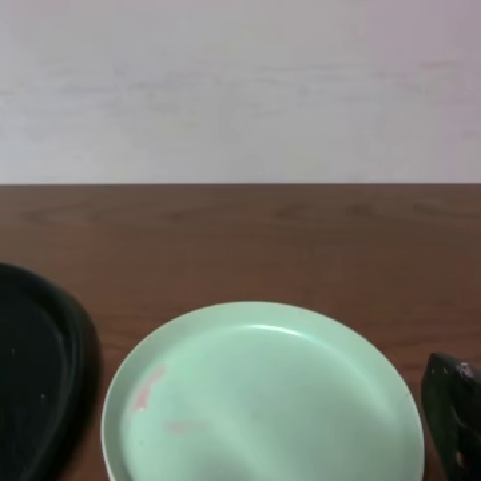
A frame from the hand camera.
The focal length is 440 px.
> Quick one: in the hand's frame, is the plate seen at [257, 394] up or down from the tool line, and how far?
down 5.7 inches
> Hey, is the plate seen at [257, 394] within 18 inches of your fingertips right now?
yes
